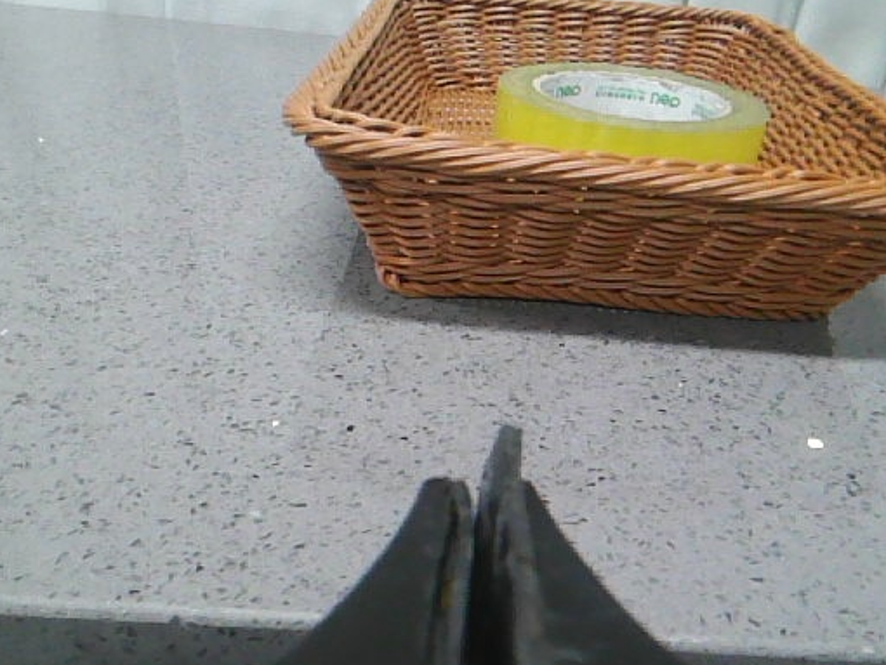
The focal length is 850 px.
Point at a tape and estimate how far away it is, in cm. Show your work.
Position in the image: (544, 115)
Endpoints: (498, 98), (764, 124)
Size in the image = sqrt((764 - 498)^2 + (124 - 98)^2) = 267 px
Physical size ≈ 10.2 cm
Distance = focal length * physical size / size in the image = 850 * 10.2 / 267 = 32.5 cm
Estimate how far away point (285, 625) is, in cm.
18.1
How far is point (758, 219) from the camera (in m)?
0.271
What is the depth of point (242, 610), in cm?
18.3
